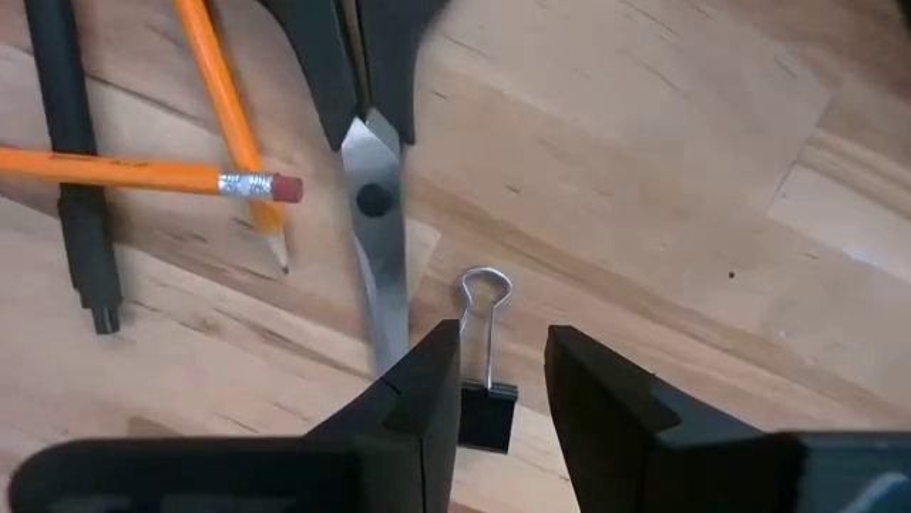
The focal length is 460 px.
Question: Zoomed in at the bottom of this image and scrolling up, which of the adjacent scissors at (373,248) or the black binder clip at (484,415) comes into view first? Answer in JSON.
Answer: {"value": "the black binder clip"}

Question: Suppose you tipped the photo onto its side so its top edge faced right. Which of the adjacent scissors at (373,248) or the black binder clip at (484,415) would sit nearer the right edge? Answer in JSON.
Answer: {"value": "the adjacent scissors"}

